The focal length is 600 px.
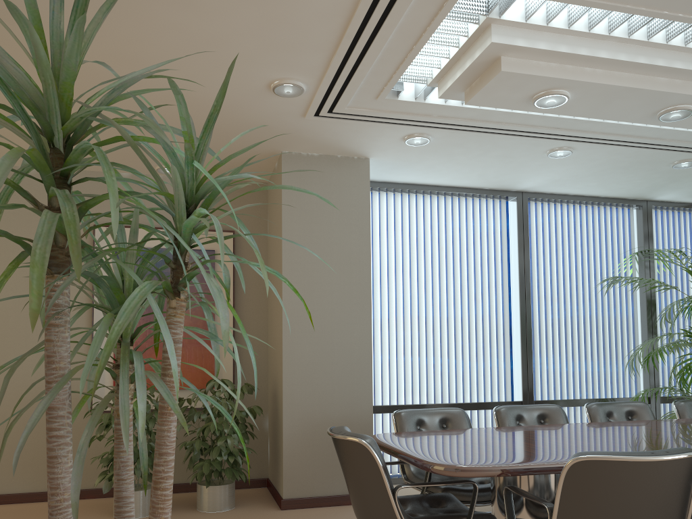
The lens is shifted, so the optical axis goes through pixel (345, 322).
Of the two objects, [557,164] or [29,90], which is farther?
[557,164]

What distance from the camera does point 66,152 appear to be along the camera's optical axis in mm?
1163

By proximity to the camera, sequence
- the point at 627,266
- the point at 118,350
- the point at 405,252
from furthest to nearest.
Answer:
the point at 627,266, the point at 405,252, the point at 118,350

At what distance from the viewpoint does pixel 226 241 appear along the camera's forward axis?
5.86 m

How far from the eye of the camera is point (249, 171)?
568 centimetres

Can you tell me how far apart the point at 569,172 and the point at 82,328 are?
18.2 ft

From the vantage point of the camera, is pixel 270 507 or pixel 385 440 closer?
pixel 385 440

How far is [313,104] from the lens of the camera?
417 cm

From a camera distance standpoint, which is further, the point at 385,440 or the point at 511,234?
the point at 511,234

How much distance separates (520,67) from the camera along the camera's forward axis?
3.39 m

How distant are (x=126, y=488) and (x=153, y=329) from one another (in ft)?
1.19

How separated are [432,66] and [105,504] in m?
4.40

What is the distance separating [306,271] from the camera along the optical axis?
5130mm

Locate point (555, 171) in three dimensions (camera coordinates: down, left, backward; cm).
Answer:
(-147, -203, -578)

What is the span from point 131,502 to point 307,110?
3.60 meters

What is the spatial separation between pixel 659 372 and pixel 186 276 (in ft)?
23.0

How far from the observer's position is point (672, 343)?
6.04 meters

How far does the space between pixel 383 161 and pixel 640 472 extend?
3.78 m

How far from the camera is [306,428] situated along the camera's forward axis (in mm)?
5044

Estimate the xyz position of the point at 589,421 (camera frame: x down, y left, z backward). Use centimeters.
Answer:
(81, -200, -490)

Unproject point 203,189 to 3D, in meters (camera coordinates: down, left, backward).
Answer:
(-0.26, 0.28, -1.18)

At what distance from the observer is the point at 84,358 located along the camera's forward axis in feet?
18.0

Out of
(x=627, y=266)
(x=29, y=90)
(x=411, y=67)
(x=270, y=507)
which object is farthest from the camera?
(x=627, y=266)
